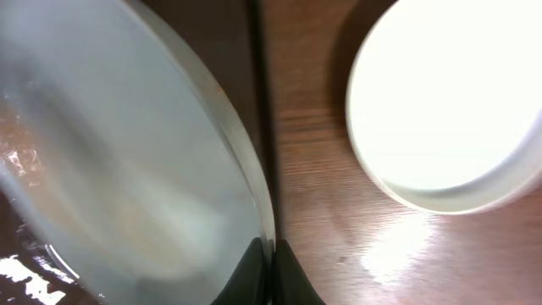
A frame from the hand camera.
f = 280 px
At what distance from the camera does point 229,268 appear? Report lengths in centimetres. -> Roughly 11.6 cm from the viewpoint.
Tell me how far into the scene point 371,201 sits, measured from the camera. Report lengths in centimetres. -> 24.7 cm, roughly.
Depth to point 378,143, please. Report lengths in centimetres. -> I'd say 23.4 cm.
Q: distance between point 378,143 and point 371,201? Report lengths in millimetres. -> I get 53 mm.
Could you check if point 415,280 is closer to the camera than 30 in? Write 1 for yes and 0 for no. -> 1
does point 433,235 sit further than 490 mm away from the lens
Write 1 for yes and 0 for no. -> 0
